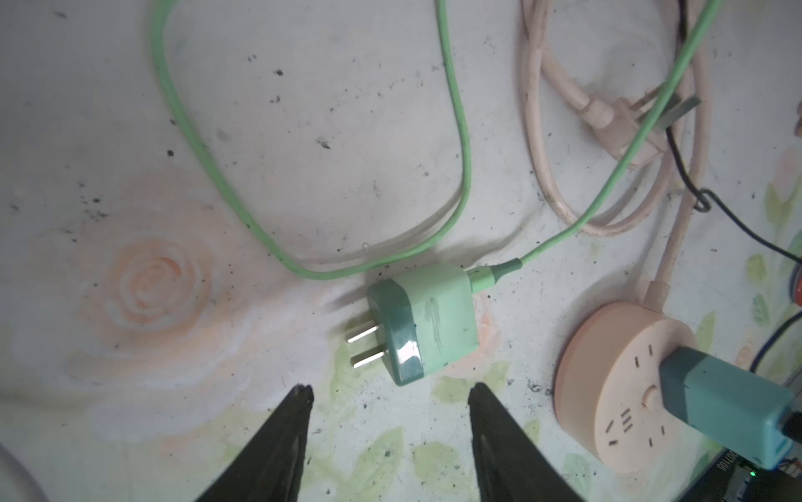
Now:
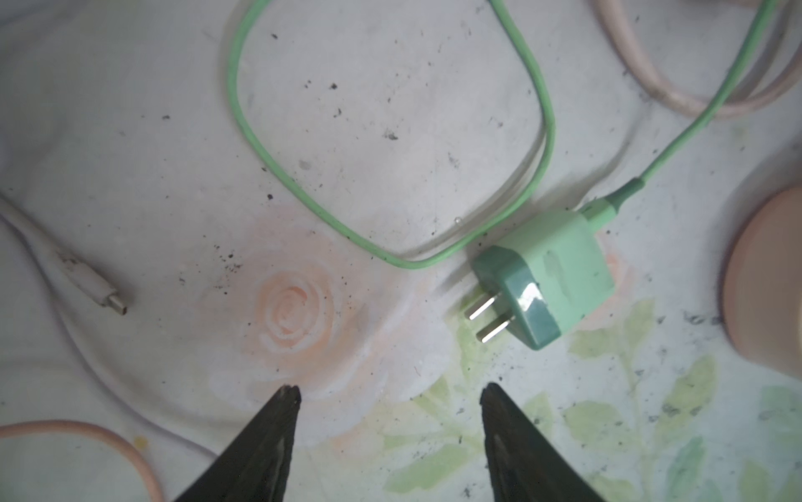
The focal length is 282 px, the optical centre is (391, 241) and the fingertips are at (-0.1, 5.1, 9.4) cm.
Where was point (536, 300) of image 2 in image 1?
[409, 339]
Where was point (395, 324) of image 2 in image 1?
[274, 328]
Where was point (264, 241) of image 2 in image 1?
[147, 198]
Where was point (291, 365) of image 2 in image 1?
[136, 345]
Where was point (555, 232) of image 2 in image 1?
[442, 284]
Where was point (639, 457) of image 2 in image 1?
[466, 499]
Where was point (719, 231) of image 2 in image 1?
[566, 321]
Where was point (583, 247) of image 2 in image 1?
[461, 303]
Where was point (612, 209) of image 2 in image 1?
[493, 278]
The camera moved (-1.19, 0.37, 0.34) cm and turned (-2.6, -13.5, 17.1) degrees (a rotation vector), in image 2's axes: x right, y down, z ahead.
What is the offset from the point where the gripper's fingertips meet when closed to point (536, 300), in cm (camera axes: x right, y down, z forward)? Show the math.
Match in image 1: (409, 339)
Lens distortion: small
Corrected for the turn = (409, 339) rotated by (2.6, 13.5, -17.1) degrees = (504, 310)
Parallax in x = 504 - 536 = -32 px
Pixels from centre = 504 - 391 = 113 px
Depth = (focal length * move right - pixels from centre * move ahead) / parallax = (282 * (-1.19) - 113 * 0.34) / (-32) = (-335.58 - 38.42) / (-32) = -374 / (-32) = 11.7 cm
Right of the camera = (x - centre x) * depth / focal length = (536 - 391) * 11.7 / 282 = 6.0 cm
Down from the camera = (y - centre y) * depth / focal length = (300 - 241) * 11.7 / 282 = 2.4 cm
Offset = (right, down, depth) - fingertips = (6.0, 2.4, 11.7) - (-0.1, 5.1, 9.4) = (6.1, -2.7, 2.3) cm
Between the fingers? no
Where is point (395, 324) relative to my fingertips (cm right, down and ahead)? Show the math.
Match in image 1: (274, 328)
Lens distortion: small
Corrected for the turn = (274, 328) rotated by (2.6, 13.5, -17.1) degrees = (372, 329)
Parallax in x = 372 - 395 = -23 px
Pixels from centre = 372 - 391 = -19 px
Depth = (focal length * move right - pixels from centre * move ahead) / parallax = (282 * (-1.19) - (-19) * 0.34) / (-23) = (-335.58 - (-6.46)) / (-23) = -329.12 / (-23) = 14.3 cm
Right of the camera: about 0.2 cm
Down from the camera: about 3.9 cm
Offset = (right, down, depth) - fingertips = (0.2, 3.9, 14.3) - (-0.1, 5.1, 9.4) = (0.3, -1.2, 4.9) cm
Between the fingers? no
